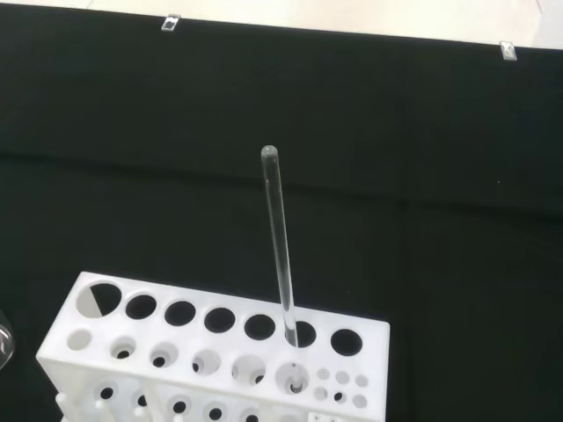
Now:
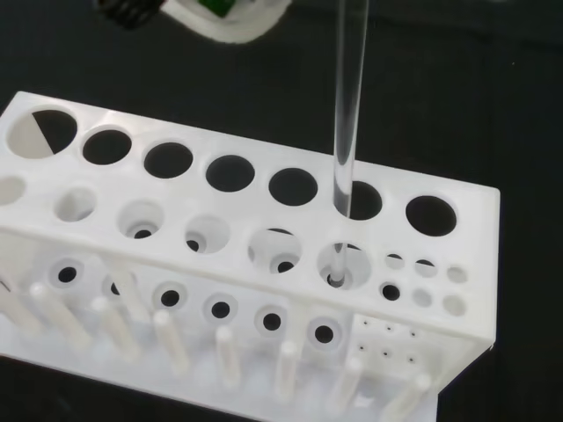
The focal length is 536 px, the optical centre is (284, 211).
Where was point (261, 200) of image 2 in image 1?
[239, 337]
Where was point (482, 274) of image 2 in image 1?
[377, 380]
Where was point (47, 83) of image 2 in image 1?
[87, 250]
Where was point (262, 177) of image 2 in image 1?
[240, 321]
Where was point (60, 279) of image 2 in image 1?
[103, 396]
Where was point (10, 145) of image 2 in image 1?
[78, 309]
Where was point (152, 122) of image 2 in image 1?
[169, 288]
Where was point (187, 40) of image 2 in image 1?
[188, 211]
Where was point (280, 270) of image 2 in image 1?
[256, 382]
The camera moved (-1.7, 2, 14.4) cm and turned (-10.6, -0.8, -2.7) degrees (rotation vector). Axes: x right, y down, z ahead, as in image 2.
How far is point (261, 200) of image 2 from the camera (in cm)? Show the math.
Match in image 1: (239, 337)
Lens distortion: small
Without the rotation = (239, 337) rotated by (10.6, 0.8, 2.7) degrees = (244, 234)
Shift in y = 234 - 200 = 34 px
Pixels from centre = 234 - 211 = 23 px
Depth = (focal length · move down - pixels from centre · move ahead) / shift = (536 · 2 - 23 · 14.4) / 34 = (1072 - 331.2) / 34 = 740.8 / 34 = 21.8 cm
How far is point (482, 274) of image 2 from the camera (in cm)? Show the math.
Match in image 1: (377, 380)
Lens distortion: small
Without the rotation = (377, 380) rotated by (10.6, 0.8, 2.7) degrees = (375, 280)
Shift in x = 375 - 482 = -107 px
Pixels from centre = 375 - 284 = 91 px
Depth = (focal length · move right - pixels from centre · move ahead) / shift = (536 · (-1.7) - 91 · 14.4) / (-107) = (-911.2 - 1310.4) / (-107) = -2221.6 / (-107) = 20.8 cm
